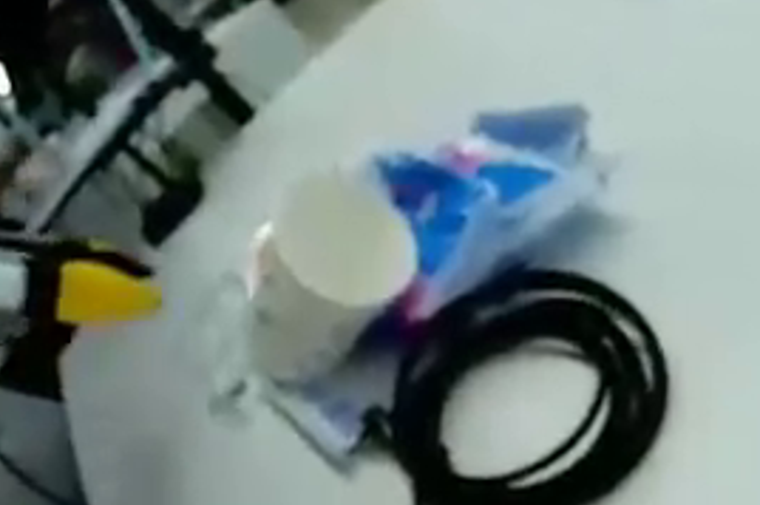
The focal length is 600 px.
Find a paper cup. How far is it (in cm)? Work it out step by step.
Position in the image: (336, 259)
Endpoints: (268, 232), (368, 324)
Size in pixels = √((368 - 268)² + (324 - 232)²) = 136 px
Actual size ≈ 5.5 cm
Distance from the camera = focal length · actual size / size in pixels = 600 · 5.5 / 136 = 24.3 cm
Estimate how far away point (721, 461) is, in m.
0.18
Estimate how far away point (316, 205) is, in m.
0.26
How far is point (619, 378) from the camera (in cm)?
20.9
